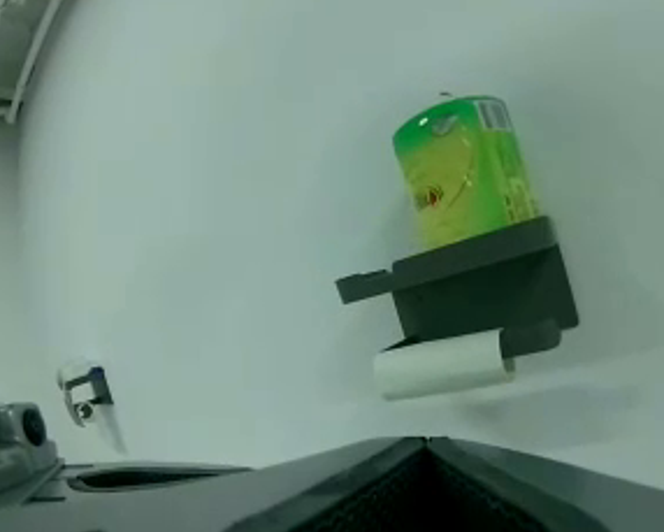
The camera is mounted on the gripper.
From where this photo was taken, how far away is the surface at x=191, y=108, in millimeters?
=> 544 mm
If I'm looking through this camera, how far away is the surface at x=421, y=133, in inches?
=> 9.0 in
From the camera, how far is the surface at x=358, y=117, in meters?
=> 0.356 m
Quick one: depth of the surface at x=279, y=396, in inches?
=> 19.0 in
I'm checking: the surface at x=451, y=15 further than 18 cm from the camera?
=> yep
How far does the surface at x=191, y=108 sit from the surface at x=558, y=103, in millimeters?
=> 531 mm
